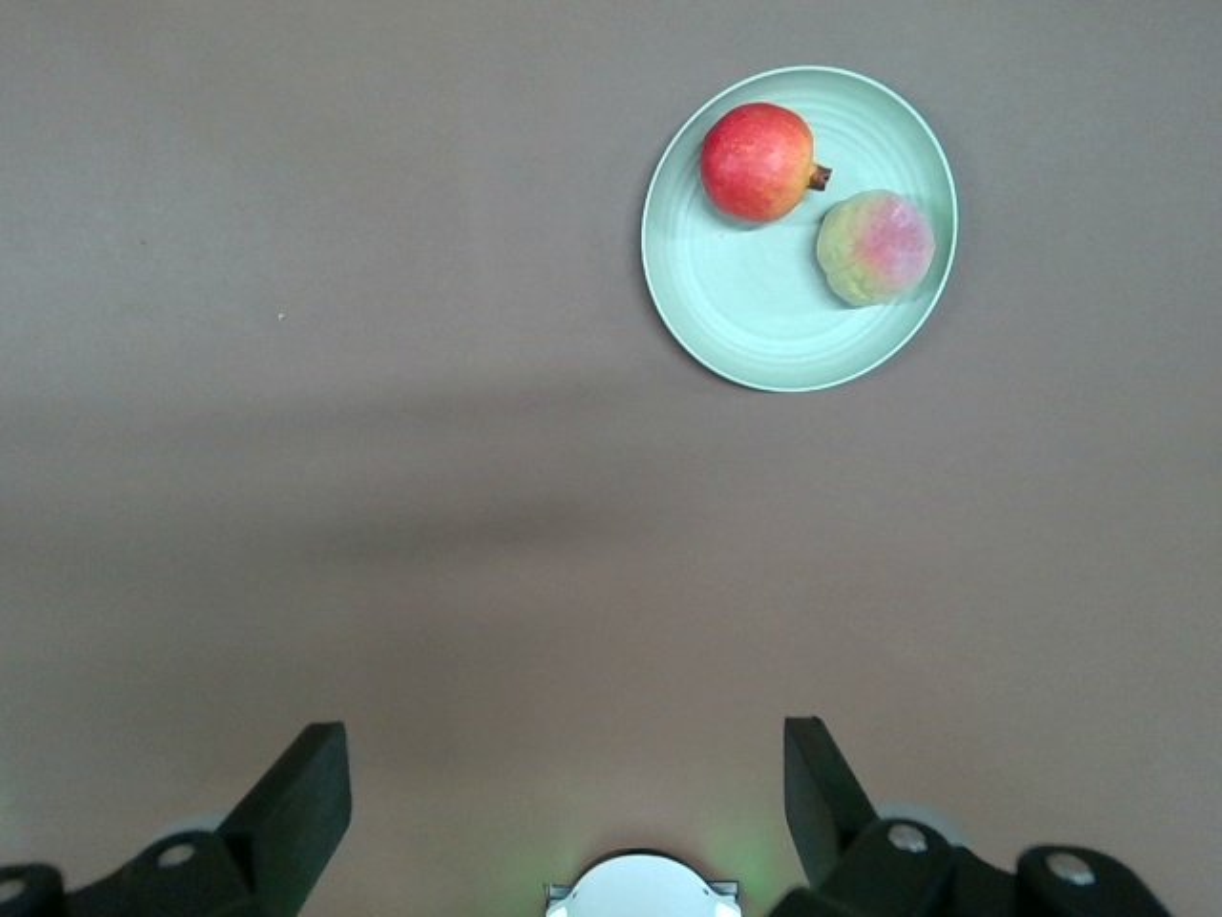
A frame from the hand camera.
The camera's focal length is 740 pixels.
Q1. Wider than 50 millimetres? I mean the fruit at pixel (757, 153). True or false?
A1. true

Q2. Edge to edge, how wide is the plate? [mm]
A2. 228 millimetres

Q3. For the plate and the fruit at pixel (757, 153), which is farther from the camera?
A3. the plate

